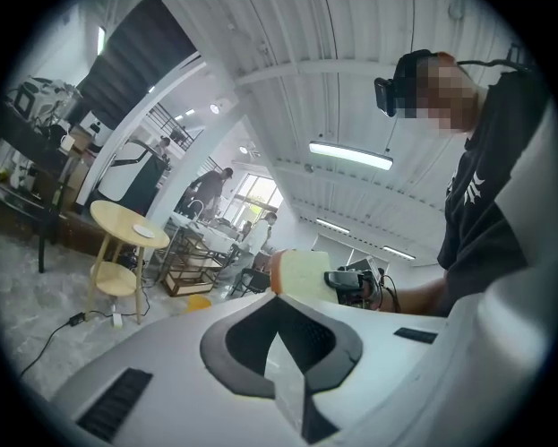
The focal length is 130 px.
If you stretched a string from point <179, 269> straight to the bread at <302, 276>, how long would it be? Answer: Estimated: 1.75m.
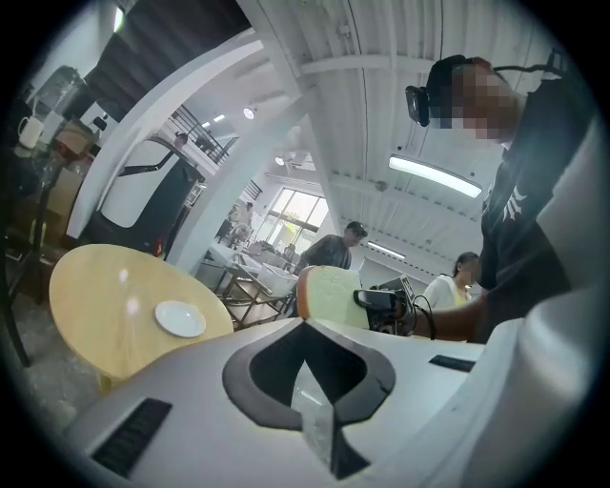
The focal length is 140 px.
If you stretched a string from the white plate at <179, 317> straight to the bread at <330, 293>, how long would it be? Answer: Estimated: 0.40m.
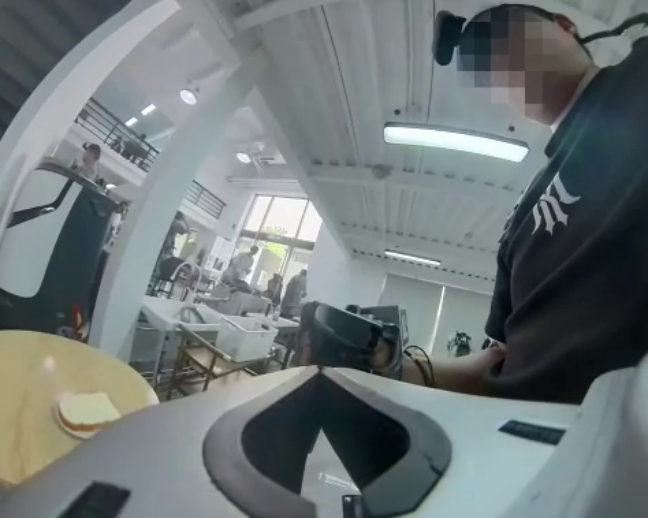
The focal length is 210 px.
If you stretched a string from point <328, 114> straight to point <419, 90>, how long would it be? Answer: Estimated: 0.84m.
